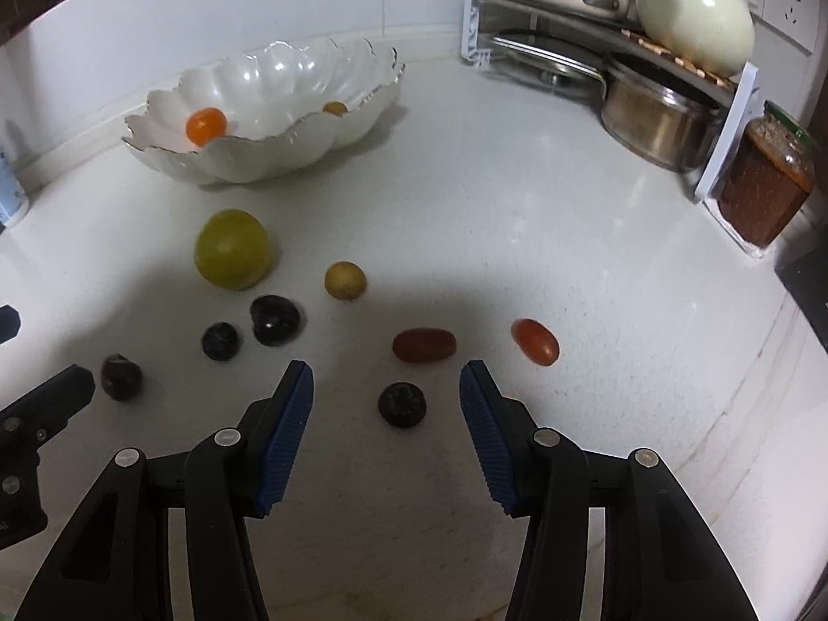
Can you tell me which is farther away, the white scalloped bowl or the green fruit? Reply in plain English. I think the white scalloped bowl.
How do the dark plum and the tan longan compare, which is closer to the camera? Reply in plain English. the dark plum
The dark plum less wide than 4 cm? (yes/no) yes
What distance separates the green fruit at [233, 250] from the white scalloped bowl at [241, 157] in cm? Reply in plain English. I get 8 cm.
